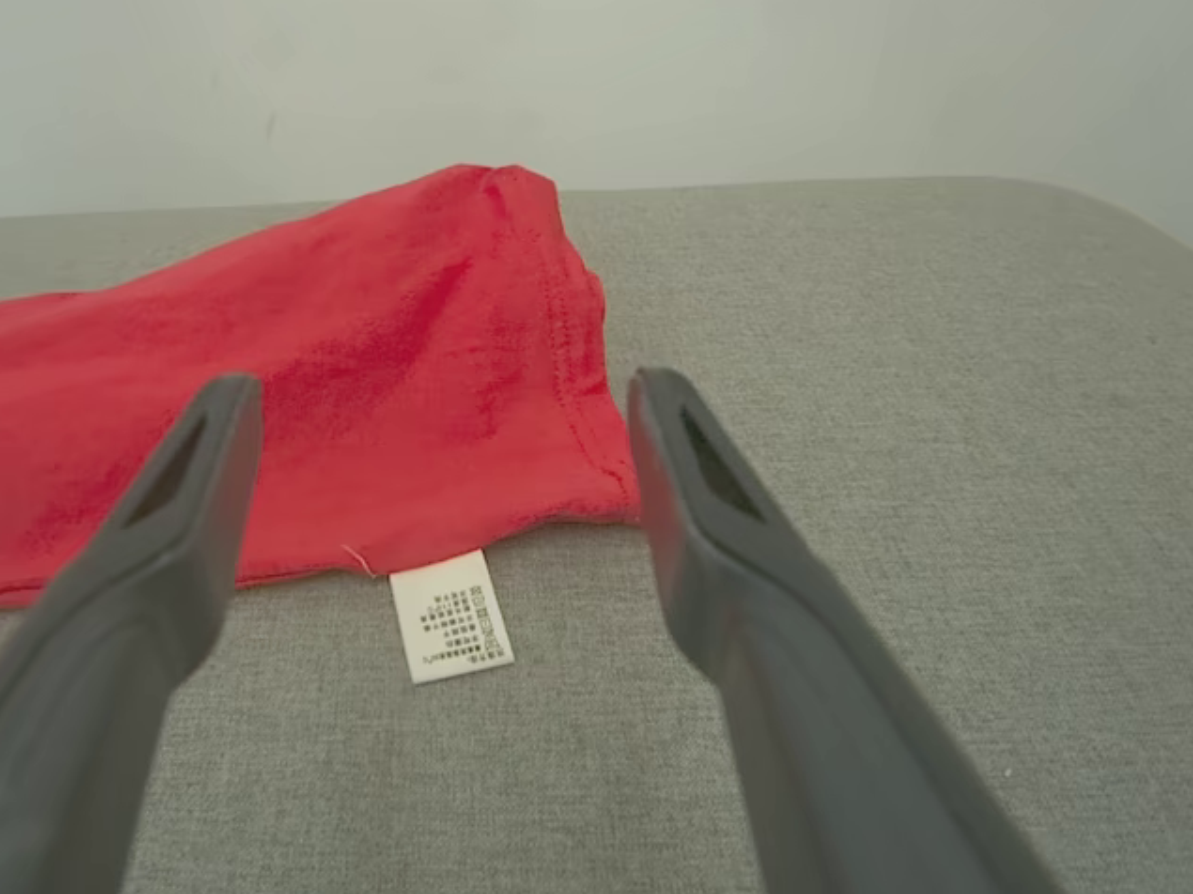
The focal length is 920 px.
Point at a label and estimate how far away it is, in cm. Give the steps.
Pixel: (449, 615)
Opposite edges: (401, 633), (499, 606)
Apparent span = √((499 - 401)² + (633 - 606)²) = 102 px
Physical span ≈ 2.6 cm
Depth = focal length · physical span / apparent span = 920 · 2.6 / 102 = 23.5 cm
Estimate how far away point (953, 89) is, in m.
0.629
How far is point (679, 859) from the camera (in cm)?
18.9
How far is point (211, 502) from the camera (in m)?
0.093
